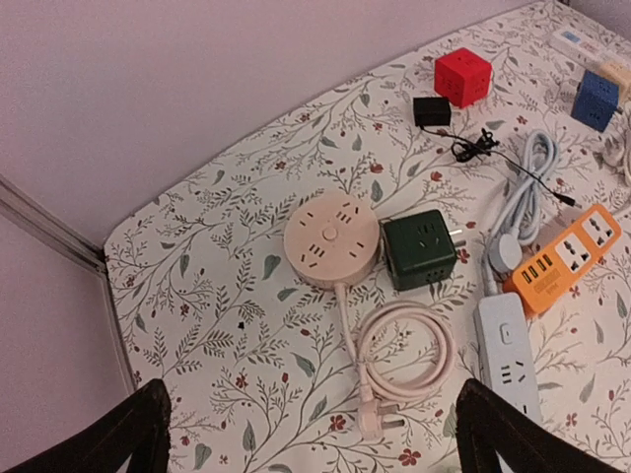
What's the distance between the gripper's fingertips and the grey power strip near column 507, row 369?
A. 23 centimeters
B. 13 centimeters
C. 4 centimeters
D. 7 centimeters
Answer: A. 23 centimeters
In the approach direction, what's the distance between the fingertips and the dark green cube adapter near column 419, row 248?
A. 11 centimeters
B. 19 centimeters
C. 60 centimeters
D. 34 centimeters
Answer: B. 19 centimeters
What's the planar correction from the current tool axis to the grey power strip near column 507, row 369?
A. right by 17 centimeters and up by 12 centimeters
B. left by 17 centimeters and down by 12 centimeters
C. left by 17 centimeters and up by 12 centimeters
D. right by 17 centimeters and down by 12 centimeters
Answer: D. right by 17 centimeters and down by 12 centimeters
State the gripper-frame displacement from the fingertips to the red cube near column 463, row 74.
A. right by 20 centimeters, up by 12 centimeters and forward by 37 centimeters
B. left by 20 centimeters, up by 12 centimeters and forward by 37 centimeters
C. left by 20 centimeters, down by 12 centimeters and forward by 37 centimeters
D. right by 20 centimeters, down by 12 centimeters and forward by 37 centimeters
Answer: A. right by 20 centimeters, up by 12 centimeters and forward by 37 centimeters
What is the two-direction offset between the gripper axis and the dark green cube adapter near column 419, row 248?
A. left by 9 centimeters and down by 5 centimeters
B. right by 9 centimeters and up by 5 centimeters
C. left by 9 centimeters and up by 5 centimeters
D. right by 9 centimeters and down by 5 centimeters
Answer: D. right by 9 centimeters and down by 5 centimeters
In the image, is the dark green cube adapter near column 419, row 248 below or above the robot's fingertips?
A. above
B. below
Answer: A. above
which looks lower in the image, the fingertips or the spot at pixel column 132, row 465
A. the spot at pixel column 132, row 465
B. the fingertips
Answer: A. the spot at pixel column 132, row 465
